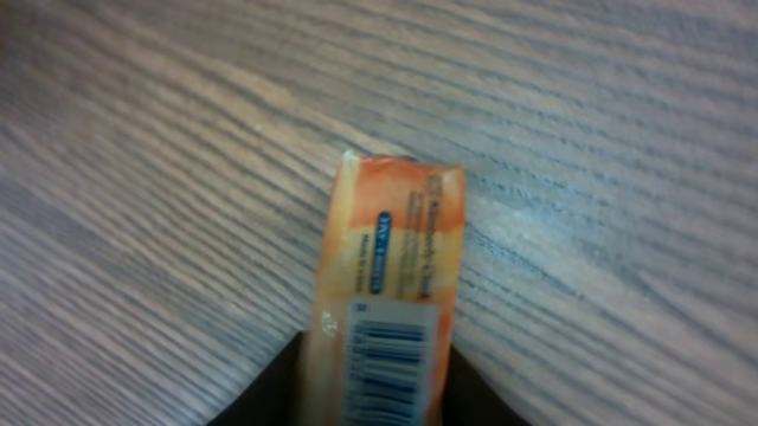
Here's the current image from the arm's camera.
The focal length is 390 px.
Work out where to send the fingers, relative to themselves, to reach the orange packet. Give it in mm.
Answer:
Move the gripper 1 mm to the right, 19 mm up and 16 mm back.
